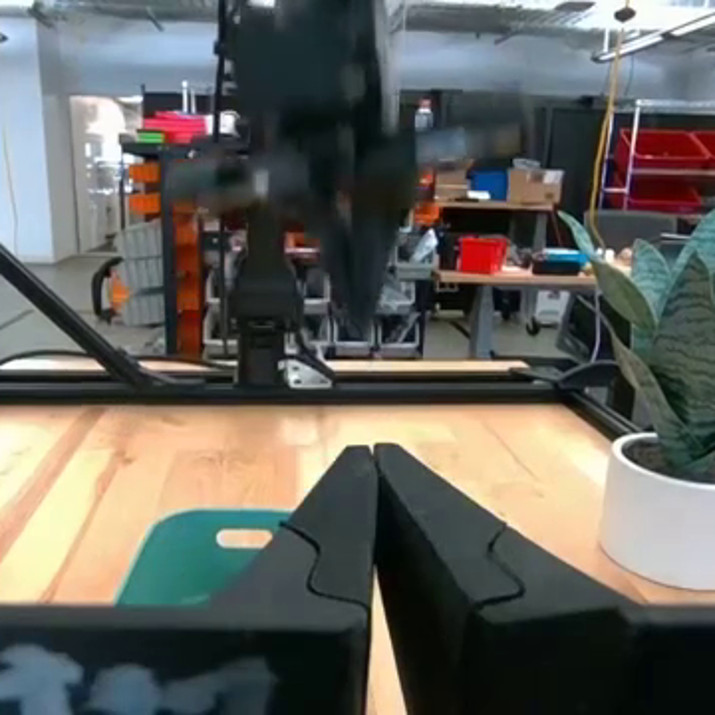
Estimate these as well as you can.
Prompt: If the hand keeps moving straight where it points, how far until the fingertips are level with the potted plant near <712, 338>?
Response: 253 millimeters

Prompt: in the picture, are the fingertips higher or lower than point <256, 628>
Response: higher

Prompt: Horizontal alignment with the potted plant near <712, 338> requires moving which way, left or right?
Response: right

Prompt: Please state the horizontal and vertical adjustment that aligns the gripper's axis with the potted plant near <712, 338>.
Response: 221 millimeters right, 62 millimeters down

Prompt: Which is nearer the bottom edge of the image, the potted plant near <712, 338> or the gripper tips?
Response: the gripper tips

